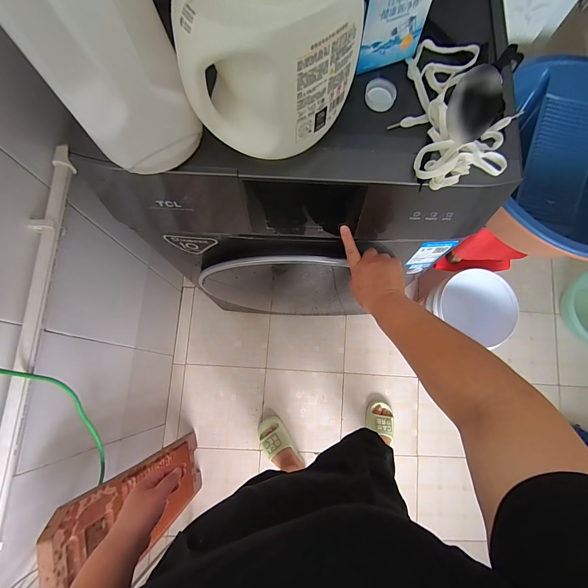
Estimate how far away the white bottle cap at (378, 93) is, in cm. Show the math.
Endpoints: (380, 77), (380, 112)
Actual size ~ 4.8 cm
Apparent size = 112 - 77 = 35 px
Focal length ~ 310 px
Depth = focal length * actual size / apparent size = 310 * 4.8 / 35 = 42.5 cm
